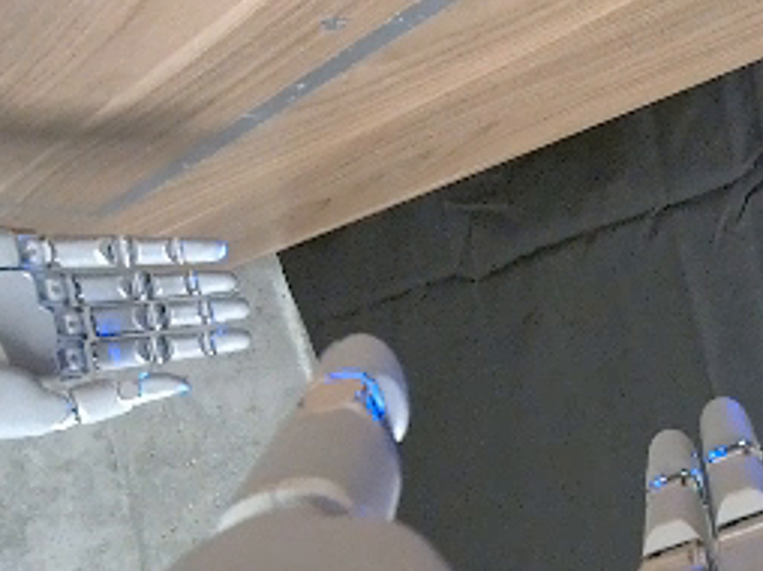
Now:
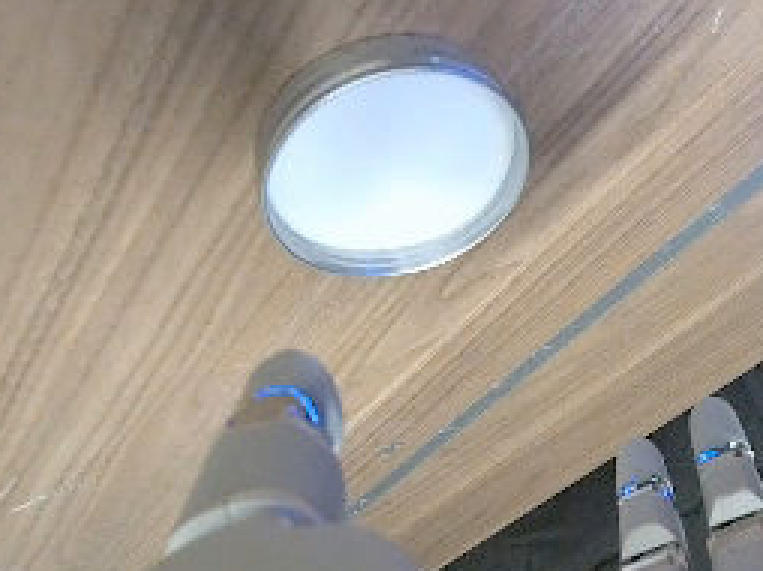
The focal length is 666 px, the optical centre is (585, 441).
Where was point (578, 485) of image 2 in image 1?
[529, 157]
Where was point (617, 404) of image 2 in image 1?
[580, 63]
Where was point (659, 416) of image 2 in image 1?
[625, 96]
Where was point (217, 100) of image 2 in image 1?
out of view
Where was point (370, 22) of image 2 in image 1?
out of view
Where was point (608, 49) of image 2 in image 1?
out of view
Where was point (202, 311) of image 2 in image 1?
out of view
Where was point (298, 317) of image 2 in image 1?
out of view
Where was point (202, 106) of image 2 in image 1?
out of view
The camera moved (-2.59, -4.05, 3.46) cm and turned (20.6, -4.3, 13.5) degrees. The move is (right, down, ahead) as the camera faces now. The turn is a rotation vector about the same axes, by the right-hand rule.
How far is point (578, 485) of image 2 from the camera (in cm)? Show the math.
Match in image 1: (529, 157)
Lens distortion: small, but non-square pixels can throw off triangulation
Depth ~ 78.9 cm
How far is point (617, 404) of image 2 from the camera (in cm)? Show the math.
Match in image 1: (580, 63)
Lens distortion: small, but non-square pixels can throw off triangulation
Depth ~ 51.5 cm
